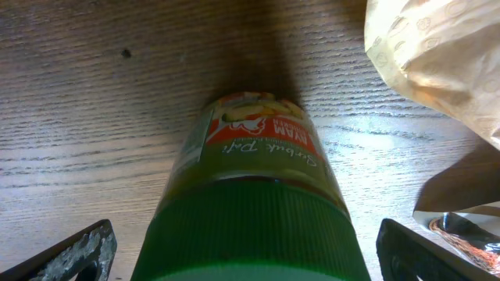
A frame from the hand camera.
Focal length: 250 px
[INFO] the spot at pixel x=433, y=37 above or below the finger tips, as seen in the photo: above
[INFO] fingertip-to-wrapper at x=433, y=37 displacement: right by 0.06 m / up by 0.07 m / forward by 0.02 m
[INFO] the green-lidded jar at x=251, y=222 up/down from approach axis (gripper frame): up by 0.03 m
